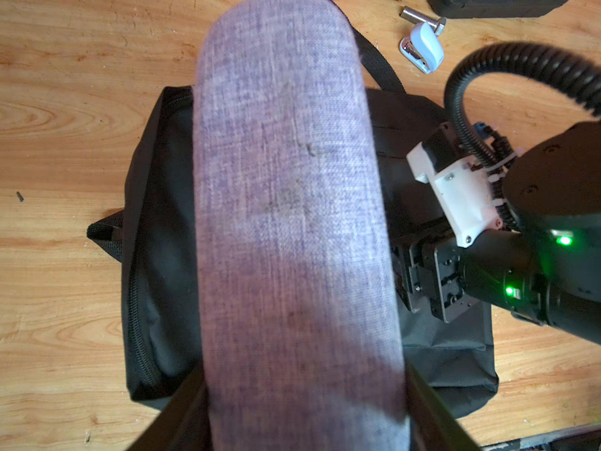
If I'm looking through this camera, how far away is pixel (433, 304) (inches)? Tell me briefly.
Pixel (433, 304) is at a depth of 8.8 in.
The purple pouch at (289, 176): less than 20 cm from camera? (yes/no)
yes
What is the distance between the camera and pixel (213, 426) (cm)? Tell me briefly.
The estimated depth of pixel (213, 426) from the camera is 7.4 cm.
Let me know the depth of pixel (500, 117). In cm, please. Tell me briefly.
In this image, the depth of pixel (500, 117) is roughly 40.0 cm.
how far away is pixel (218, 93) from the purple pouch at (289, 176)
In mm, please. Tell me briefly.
Pixel (218, 93) lies at a distance from the purple pouch at (289, 176) of about 35 mm.
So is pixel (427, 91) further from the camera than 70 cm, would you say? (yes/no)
no
